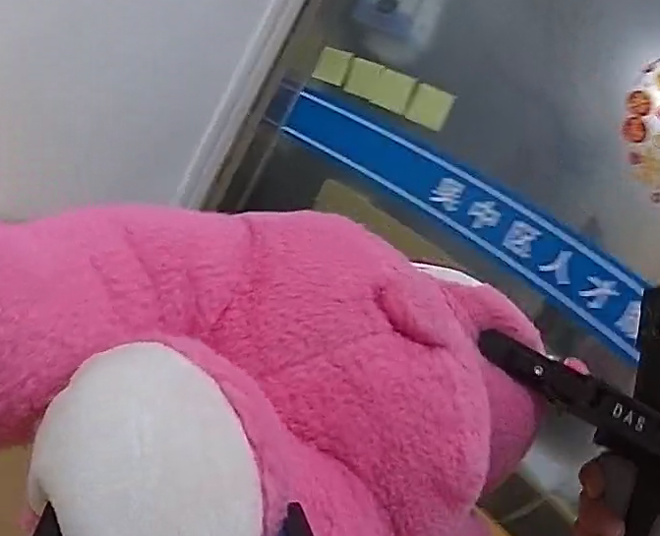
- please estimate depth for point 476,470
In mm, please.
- 184 mm
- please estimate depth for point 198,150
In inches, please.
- 47.9 in
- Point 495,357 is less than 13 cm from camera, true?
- No
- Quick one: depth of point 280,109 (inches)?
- 50.0 in
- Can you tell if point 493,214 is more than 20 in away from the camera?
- Yes
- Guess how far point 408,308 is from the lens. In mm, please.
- 195 mm
